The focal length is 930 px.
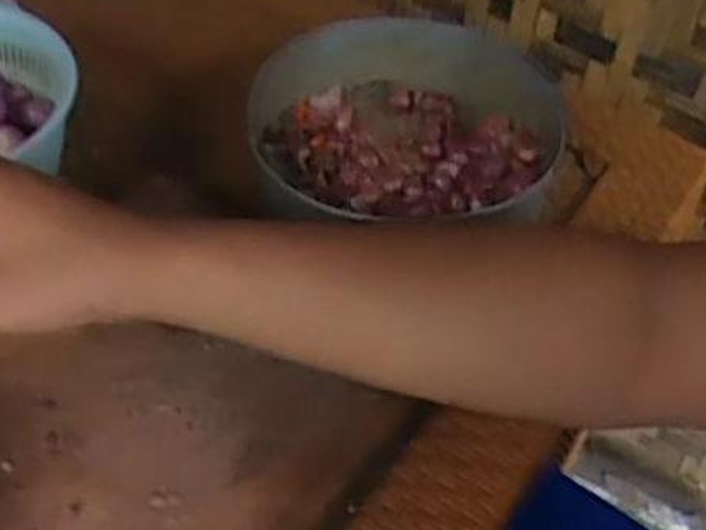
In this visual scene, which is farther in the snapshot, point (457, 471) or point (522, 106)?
point (522, 106)

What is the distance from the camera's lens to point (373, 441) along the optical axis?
17.93 inches

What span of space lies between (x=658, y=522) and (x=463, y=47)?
2.486ft

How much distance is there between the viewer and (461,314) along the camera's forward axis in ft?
1.468

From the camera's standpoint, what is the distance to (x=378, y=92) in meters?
0.690

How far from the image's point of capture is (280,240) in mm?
435

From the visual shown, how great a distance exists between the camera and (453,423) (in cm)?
48.6

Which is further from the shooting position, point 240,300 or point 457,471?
point 457,471

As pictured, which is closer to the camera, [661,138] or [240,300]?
[240,300]

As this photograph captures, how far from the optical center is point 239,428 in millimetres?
454

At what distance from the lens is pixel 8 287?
0.390 metres

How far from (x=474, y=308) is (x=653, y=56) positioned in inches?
18.70

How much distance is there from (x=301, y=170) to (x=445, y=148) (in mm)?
106

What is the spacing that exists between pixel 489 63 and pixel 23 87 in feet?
1.137

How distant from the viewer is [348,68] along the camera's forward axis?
664 millimetres

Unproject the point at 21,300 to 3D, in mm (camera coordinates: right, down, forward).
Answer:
(-138, 15, 394)

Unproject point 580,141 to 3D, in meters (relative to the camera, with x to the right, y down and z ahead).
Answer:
(0.167, -0.091, 0.681)

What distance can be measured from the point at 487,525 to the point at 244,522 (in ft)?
0.402

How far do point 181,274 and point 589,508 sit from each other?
1.243 feet

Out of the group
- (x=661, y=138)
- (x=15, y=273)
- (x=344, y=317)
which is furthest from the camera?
(x=661, y=138)

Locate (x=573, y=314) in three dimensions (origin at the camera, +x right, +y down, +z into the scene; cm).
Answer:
(10.7, 2.4, 44.9)

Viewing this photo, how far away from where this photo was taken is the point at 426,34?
2.307ft

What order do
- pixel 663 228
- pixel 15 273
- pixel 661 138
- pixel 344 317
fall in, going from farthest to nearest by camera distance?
pixel 661 138, pixel 663 228, pixel 344 317, pixel 15 273
